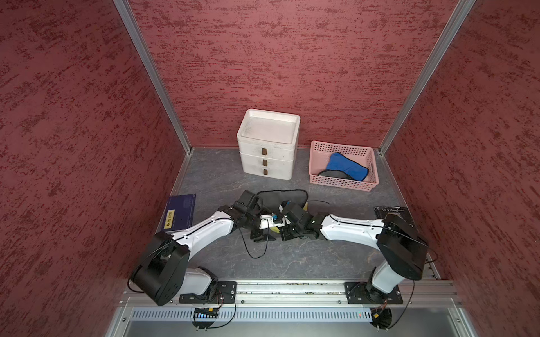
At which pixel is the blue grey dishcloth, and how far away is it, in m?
(339, 165), 1.141 m
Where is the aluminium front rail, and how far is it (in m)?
(250, 293), 0.767 m
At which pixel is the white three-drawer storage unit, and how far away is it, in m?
(268, 139), 0.927 m
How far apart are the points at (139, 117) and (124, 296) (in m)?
0.688
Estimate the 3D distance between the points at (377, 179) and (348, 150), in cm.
24.3
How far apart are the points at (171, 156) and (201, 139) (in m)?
0.206
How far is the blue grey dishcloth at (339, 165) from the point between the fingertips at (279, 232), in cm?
52.0
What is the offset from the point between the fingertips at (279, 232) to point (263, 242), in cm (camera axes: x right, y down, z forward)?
-7.3, 5.0, 1.3
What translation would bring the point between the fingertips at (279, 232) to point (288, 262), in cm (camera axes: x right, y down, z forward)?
3.3, 11.1, -3.8
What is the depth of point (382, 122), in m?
1.130
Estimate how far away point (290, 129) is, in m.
0.983
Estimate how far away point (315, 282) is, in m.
0.790
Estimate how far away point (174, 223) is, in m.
0.923
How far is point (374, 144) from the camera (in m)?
1.253
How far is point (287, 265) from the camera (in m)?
0.819
